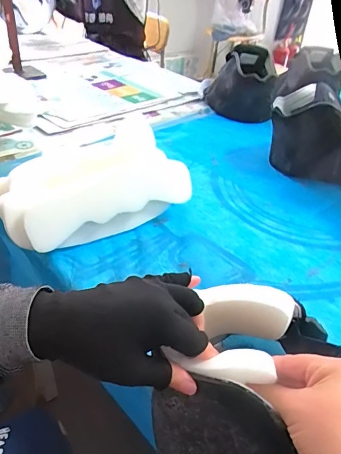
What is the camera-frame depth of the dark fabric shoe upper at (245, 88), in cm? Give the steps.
Edge pixels: (242, 43), (242, 122)
Physical span across the view ≈ 20.6 cm
Apparent span = 122 − 43 = 79 px
Focal length ≈ 390 px
Depth = focal length × physical span ÷ apparent span = 390 × 20.6 ÷ 79 = 101.7 cm
